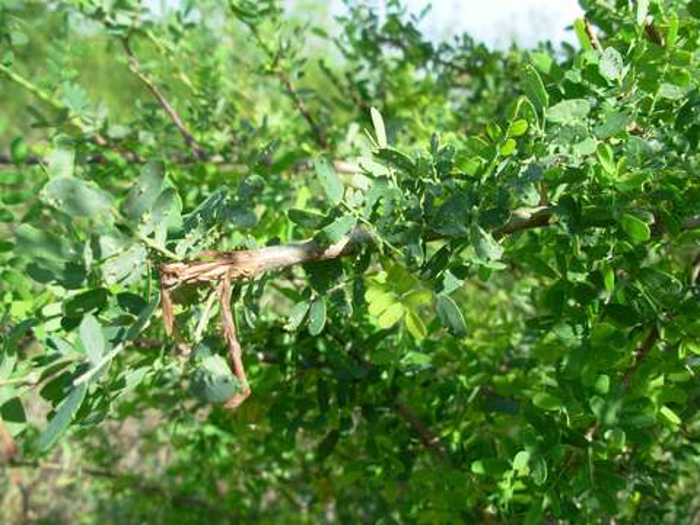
In the real world, how wide is the small green leaf at pixel [78, 197] (meters)? Reply in plain English. I'd estimate 0.011 m.
Before I do anything, I need to know how wide the dry stick at pixel [232, 346] is. Answer in meters. Reply in plain English. Somewhere near 0.003 m.
In actual size, not how it looks in the picture, is the dry stick at pixel [232, 346] or the small green leaf at pixel [78, 197] bigger? Reply in plain English. Going with the dry stick.
What's the depth of the dry stick at pixel [232, 346] in this frame (meters)? Reply in plain English. The camera is 0.391 m from the dry stick at pixel [232, 346].
